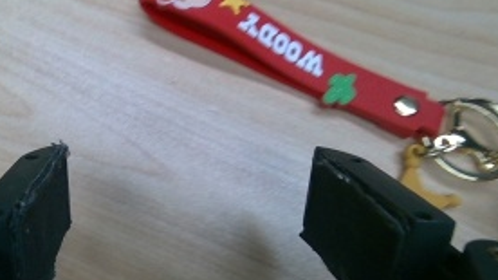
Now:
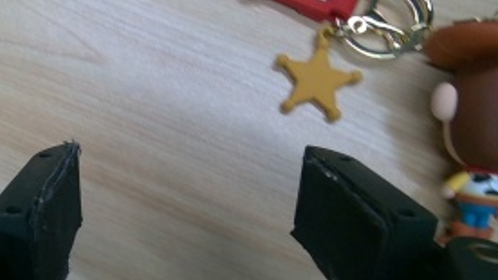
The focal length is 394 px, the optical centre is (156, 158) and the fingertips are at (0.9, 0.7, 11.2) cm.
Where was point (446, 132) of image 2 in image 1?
out of view
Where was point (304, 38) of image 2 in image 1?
[388, 156]
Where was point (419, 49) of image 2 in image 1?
out of view
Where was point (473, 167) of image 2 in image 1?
out of view
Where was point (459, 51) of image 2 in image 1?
out of view
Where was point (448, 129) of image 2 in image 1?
out of view
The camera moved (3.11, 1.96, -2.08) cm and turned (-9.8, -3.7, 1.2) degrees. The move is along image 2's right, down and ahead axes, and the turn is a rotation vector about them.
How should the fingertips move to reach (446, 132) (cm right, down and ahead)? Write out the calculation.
Match in image 1: out of view, so can't triangulate
Estimated depth ≈ 12.5 cm
Right of the camera = (x - centre x) × depth / focal length = (446 - 156) × 12.5 / 394 = 9.2 cm
Down from the camera = (y - centre y) × depth / focal length = (132 - 158) × 12.5 / 394 = -0.8 cm
Offset = (right, down, depth) - fingertips = (9.2, -0.8, 12.5) - (0.9, 0.7, 11.2) = (8.3, -1.5, 1.3) cm
Between the fingers? no
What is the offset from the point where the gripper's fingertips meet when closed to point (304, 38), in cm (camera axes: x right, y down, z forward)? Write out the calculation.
Match in image 1: (388, 156)
Lens distortion: small
Corrected for the turn = (388, 156) rotated by (9.8, 3.7, -1.2) degrees = (427, 81)
Disparity in x = 427 - 304 = 123 px
Pixels from centre = 427 - 156 = 271 px
Depth = (focal length × move right - pixels from centre × move ahead) / disparity = (394 × 3.11 - 271 × (-2.08)) / 123 = (1225.34 - (-563.68)) / 123 = 1789.02 / 123 = 14.5 cm
Right of the camera = (x - centre x) × depth / focal length = (304 - 156) × 14.5 / 394 = 5.4 cm
Down from the camera = (y - centre y) × depth / focal length = (38 - 158) × 14.5 / 394 = -4.4 cm
Offset = (right, down, depth) - fingertips = (5.4, -4.4, 14.5) - (0.9, 0.7, 11.2) = (4.5, -5.1, 3.3) cm
Between the fingers? no
